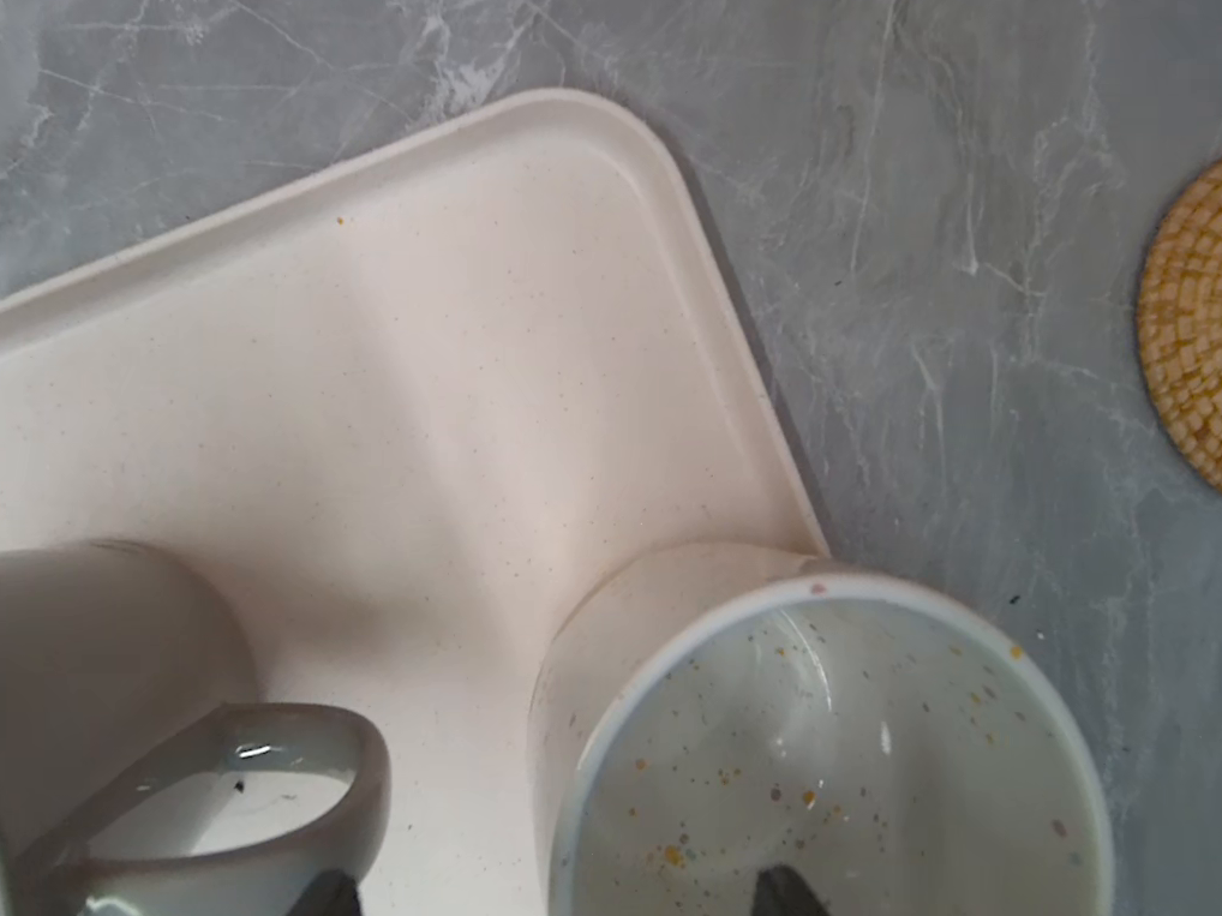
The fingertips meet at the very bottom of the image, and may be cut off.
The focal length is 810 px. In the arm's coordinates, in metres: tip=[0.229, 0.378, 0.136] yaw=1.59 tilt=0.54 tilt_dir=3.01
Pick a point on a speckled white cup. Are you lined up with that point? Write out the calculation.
Speckled white cup: at (826, 848)
Going straight down, the gripper lands at: (505, 684)
Gap right in the image ≈ 0.078 m
Gap up in the image ≈ -0.036 m
Image right, in the arm's axes = (cos(yaw), sin(yaw)) = (cos(1.59), sin(1.59)) = (-0.019, 1.000)
Image up, in the arm's axes = (-sin(yaw), cos(yaw)) = (-1.000, -0.019)
Move = gap right * image right + gap up * image up = 0.078 * (-0.019, 1.000) + (-0.036) * (-1.000, -0.019) = (0.035, 0.079) m
Goal = tip + move = (0.229, 0.378) + (0.035, 0.079) = (0.264, 0.457) m
Distance to move = sqrt(0.035^2 + 0.079^2) = 0.086 m
Lined up (within 0.02 m)? 0.086 >= 0.02, so no
